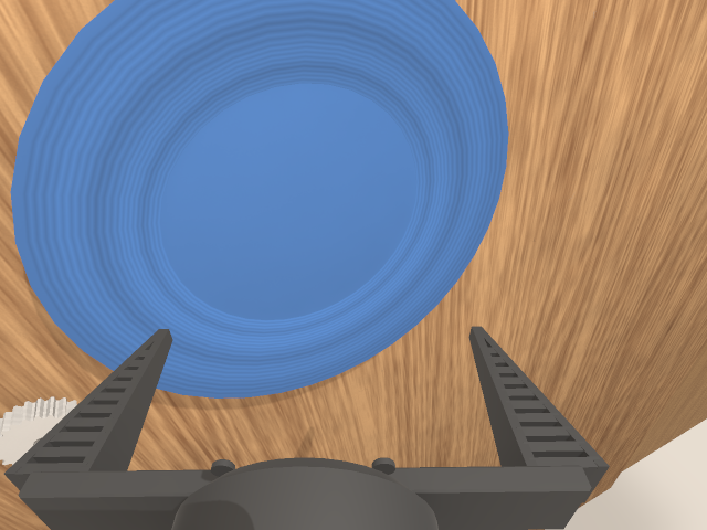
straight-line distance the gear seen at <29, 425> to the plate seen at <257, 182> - 16 centimetres
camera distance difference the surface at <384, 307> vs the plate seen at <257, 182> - 8 centimetres
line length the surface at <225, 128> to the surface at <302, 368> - 15 centimetres
